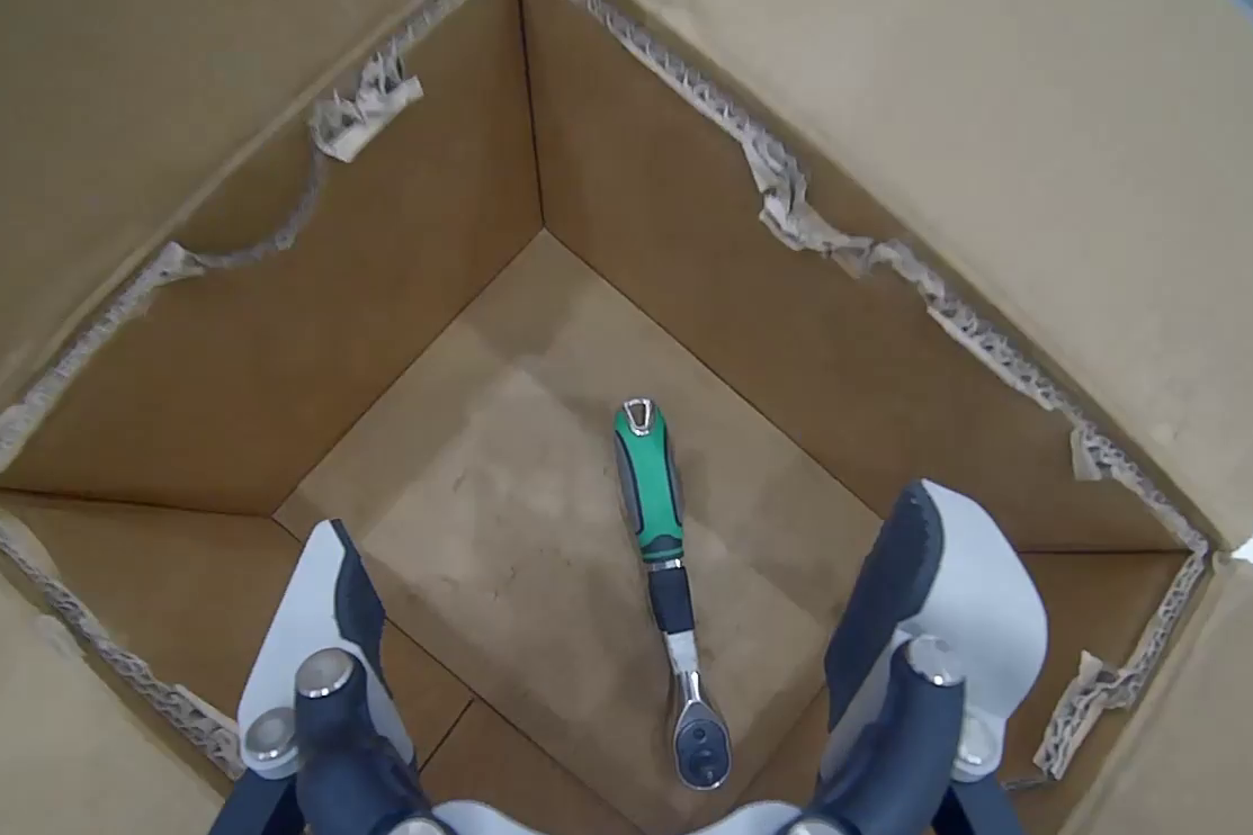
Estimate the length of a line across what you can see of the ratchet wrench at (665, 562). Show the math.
Real span ≈ 19.6 cm
Edges: (633, 399), (710, 790)
Span in the image = √((710 − 633)² + (790 − 399)²) = 399 px
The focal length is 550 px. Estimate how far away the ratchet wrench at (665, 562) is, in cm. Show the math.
Distance = focal length × real span ÷ span in the image = 550 × 19.6 ÷ 399 = 27.0 cm
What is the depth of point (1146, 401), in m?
0.167
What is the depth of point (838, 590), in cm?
30.6
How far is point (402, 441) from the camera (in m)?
0.288
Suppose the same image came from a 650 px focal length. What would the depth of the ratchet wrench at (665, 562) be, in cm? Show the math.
Distance = focal length × real span ÷ span in the image = 650 × 19.6 ÷ 399 = 31.9 cm
